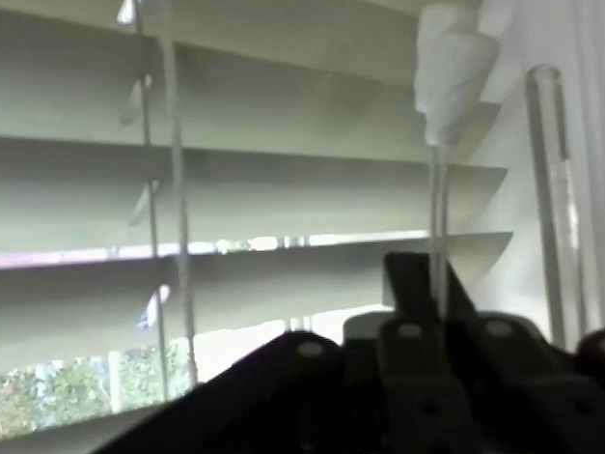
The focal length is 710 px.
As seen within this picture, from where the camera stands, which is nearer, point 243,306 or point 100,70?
point 100,70

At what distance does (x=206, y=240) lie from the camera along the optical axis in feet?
0.47

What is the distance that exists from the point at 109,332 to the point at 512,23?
0.520 ft

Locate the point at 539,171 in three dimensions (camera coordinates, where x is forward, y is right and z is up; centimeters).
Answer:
(21.4, 7.1, 1.7)

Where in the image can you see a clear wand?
(553,210)

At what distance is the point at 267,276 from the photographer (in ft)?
0.52

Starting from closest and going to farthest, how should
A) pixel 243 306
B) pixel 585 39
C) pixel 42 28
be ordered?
pixel 42 28
pixel 243 306
pixel 585 39

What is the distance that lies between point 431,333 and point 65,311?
0.07 metres

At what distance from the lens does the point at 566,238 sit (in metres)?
0.21

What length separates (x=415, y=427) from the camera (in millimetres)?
94

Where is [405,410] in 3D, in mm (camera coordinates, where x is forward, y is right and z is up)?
(98, 14, -25)

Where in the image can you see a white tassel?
(451, 70)

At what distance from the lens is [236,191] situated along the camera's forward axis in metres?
0.15

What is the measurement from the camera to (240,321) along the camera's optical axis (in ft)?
0.50

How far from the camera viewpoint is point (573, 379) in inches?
4.20

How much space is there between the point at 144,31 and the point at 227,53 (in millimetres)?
20

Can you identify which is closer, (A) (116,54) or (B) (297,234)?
(A) (116,54)

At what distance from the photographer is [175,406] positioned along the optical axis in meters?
0.11

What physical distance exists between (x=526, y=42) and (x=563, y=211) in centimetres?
5.3
